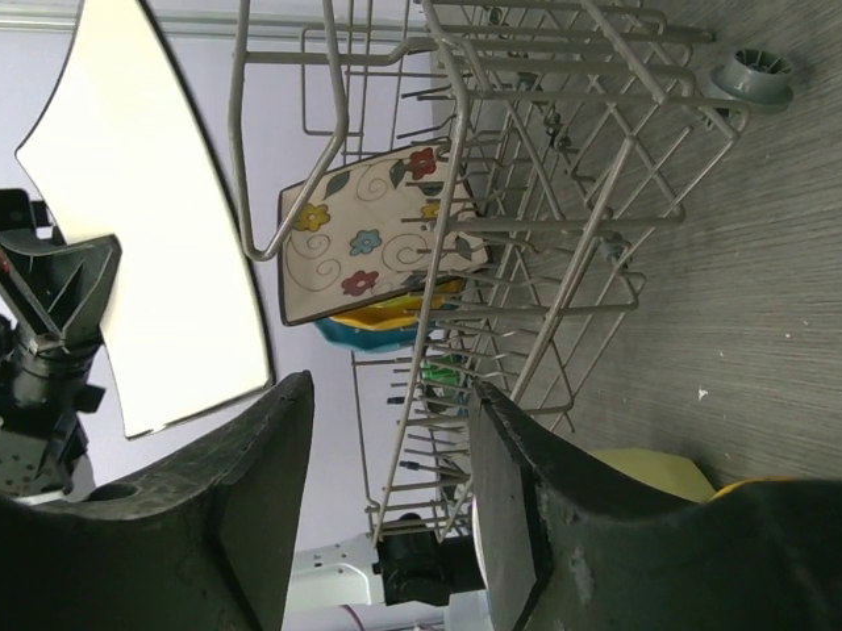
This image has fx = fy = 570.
What distance is the flowered square plate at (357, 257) from the robot's fingertips, in centimetres? 44.5 centimeters.
